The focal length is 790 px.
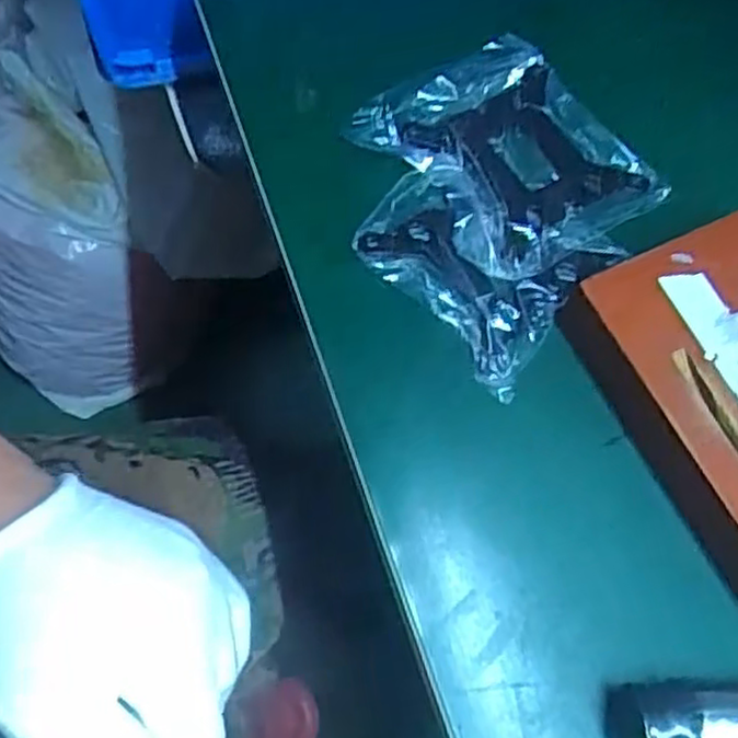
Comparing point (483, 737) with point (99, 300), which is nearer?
point (483, 737)

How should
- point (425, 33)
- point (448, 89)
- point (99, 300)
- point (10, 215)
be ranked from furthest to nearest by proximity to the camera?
point (99, 300)
point (10, 215)
point (425, 33)
point (448, 89)

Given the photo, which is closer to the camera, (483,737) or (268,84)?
(483,737)

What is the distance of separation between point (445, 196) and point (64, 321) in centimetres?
73.7

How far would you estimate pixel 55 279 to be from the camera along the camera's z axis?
3.009 ft

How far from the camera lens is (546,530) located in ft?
1.04

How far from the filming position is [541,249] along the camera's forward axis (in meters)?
0.36

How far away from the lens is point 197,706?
27.0 centimetres

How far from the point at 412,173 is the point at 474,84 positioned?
0.07m

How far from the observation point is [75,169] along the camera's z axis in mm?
820

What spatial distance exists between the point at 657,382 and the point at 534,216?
0.332 ft

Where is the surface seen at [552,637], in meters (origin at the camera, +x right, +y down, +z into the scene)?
(0.069, 0.102, 0.298)

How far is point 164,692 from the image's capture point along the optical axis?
26.4cm

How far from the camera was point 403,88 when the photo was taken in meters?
0.39

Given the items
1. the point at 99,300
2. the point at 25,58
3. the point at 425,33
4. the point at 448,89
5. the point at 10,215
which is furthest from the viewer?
the point at 99,300

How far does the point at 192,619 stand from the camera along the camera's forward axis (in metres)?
0.28

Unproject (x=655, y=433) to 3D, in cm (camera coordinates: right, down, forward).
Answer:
(11.1, 2.5, 30.5)

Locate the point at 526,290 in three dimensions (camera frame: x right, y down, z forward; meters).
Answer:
(0.069, -0.034, 0.347)

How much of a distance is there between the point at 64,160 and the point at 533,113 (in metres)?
0.59

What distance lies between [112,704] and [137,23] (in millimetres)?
370

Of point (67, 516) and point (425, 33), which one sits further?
point (425, 33)

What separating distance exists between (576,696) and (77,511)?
0.19 metres

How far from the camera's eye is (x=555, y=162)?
1.254 ft
